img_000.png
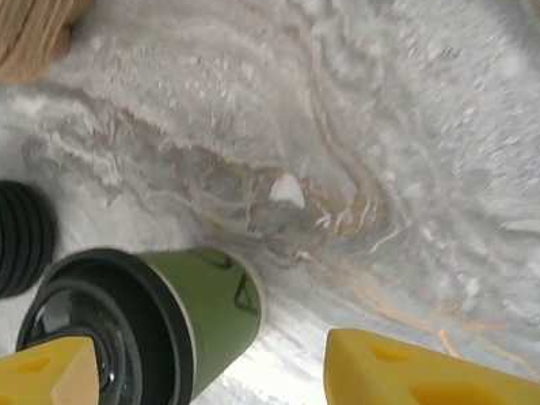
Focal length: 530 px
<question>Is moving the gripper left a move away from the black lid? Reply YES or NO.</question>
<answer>NO</answer>
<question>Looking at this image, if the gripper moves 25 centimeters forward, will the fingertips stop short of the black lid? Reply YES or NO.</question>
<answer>NO</answer>
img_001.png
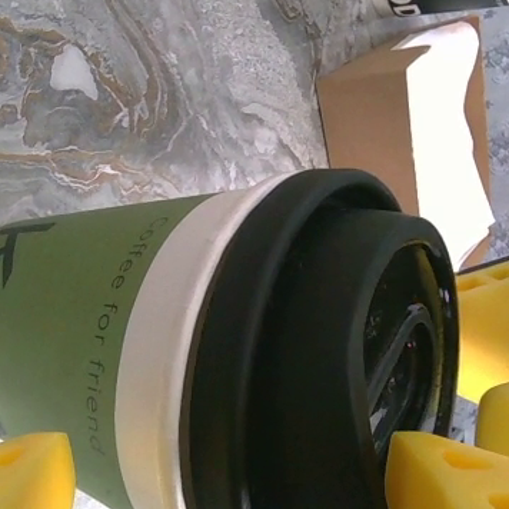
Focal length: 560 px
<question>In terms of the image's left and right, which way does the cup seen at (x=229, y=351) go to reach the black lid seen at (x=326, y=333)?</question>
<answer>Right</answer>
